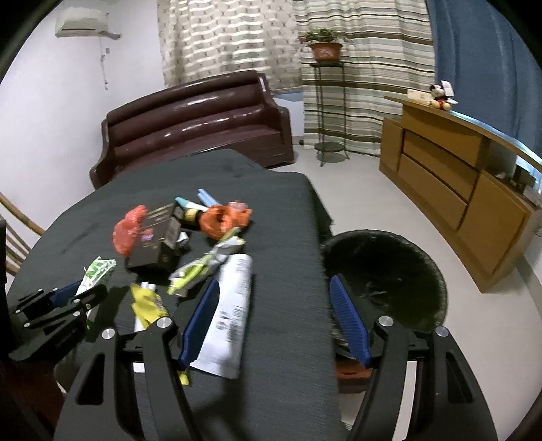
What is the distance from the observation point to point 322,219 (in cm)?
37.6

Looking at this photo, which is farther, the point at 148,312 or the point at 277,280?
the point at 277,280

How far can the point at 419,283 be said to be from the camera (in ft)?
0.911

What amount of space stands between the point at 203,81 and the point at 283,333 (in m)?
2.216

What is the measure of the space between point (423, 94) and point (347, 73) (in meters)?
0.851

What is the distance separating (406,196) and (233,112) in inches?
67.04

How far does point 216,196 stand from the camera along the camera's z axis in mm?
308

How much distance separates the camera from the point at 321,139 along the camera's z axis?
1.865 meters

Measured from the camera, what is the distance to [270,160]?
1711mm

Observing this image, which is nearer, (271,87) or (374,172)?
(374,172)

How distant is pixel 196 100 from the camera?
1644 millimetres

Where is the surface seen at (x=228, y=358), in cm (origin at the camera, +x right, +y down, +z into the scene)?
(-3.0, 8.3, 11.1)

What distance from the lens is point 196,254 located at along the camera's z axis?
0.682 ft

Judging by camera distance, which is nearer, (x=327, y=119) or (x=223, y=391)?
(x=223, y=391)

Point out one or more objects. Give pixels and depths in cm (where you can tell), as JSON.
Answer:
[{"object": "long white packet", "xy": [230, 312], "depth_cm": 12.6}, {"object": "black liner", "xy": [383, 271], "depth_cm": 34.9}, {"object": "plant stand", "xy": [327, 101], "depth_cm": 163.4}, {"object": "wooden sideboard", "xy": [457, 176]}]

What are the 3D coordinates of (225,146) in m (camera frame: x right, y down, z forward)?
(-0.390, -0.648, 1.520)

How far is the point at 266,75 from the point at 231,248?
2216 mm

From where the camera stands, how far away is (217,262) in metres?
0.184
